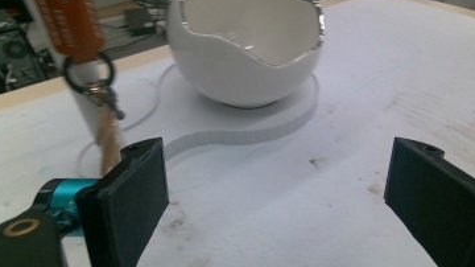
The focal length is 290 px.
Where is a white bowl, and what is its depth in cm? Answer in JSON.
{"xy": [247, 35], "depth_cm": 30.7}
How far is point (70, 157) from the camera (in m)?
0.235
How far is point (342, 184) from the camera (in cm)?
21.9
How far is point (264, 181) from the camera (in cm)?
22.0
